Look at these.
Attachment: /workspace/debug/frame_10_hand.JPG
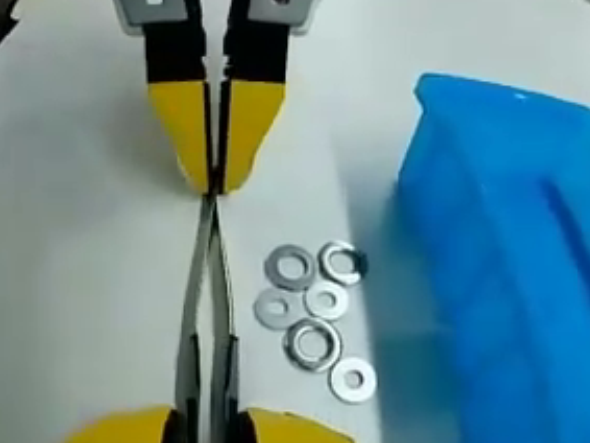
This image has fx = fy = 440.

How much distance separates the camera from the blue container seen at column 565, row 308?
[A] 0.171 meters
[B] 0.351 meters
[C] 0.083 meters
A

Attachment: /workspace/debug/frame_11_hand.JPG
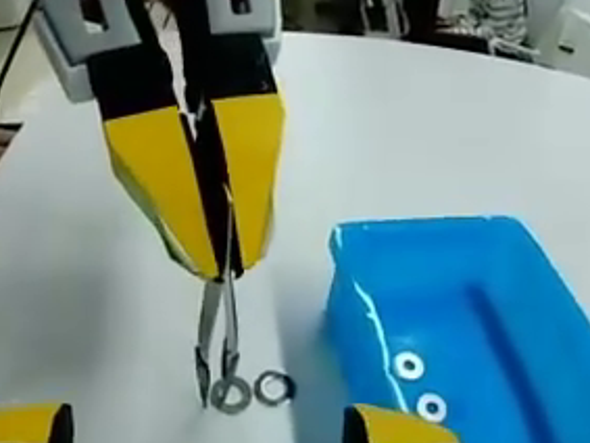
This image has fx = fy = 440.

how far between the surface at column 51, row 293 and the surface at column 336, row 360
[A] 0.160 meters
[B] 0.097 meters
A

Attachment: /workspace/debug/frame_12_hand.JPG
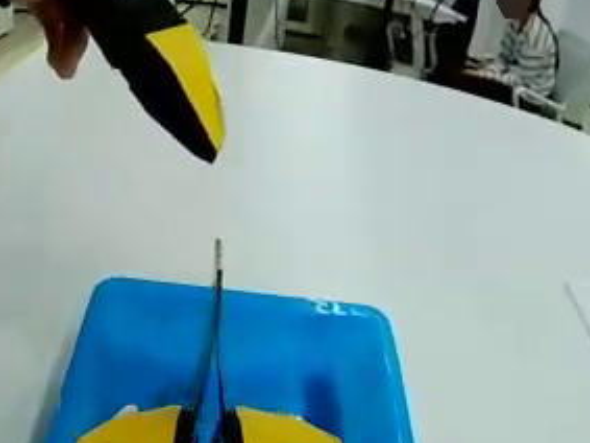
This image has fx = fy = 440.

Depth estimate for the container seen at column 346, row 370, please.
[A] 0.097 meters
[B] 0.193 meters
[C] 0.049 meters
B

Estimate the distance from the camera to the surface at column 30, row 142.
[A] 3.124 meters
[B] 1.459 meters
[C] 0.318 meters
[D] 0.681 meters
C

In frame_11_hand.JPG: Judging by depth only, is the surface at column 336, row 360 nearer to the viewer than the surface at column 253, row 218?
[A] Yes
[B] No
B

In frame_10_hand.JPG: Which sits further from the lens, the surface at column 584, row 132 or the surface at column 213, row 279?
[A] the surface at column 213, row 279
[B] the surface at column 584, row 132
B

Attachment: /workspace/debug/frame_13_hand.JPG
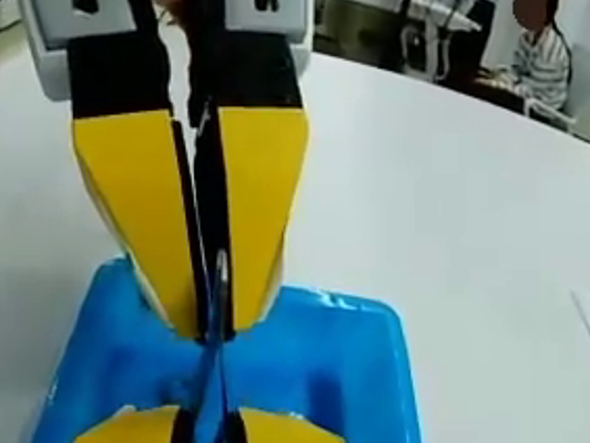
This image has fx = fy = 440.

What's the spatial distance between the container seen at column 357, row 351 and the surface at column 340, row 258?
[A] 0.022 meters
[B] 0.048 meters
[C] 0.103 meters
C

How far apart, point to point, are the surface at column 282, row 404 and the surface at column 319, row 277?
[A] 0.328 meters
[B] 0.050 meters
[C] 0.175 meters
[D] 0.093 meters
D

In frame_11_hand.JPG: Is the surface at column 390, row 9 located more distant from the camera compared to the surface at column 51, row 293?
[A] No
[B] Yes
B

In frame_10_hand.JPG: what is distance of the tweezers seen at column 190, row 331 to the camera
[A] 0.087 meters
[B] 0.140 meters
B

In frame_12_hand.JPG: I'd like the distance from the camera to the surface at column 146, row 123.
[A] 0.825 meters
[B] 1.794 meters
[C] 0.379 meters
C

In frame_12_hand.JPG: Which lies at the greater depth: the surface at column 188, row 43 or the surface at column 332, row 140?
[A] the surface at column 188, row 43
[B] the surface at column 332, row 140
B

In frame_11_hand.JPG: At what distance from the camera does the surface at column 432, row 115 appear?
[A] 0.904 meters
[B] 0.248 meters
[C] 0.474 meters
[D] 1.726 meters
C

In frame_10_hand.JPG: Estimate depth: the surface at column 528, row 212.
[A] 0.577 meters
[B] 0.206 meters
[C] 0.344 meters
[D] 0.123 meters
B

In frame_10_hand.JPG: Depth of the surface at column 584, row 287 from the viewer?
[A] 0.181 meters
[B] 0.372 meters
A

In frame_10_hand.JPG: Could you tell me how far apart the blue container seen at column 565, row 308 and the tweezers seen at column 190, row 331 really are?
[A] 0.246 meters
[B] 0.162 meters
B

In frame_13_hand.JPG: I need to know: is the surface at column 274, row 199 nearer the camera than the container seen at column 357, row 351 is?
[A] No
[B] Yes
B

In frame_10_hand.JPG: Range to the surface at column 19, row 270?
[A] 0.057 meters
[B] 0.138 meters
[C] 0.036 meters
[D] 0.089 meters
B

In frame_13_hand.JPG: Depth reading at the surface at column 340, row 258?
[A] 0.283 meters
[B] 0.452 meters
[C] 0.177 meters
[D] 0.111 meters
A

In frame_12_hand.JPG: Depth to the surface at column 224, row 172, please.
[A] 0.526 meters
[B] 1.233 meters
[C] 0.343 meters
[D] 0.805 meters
C

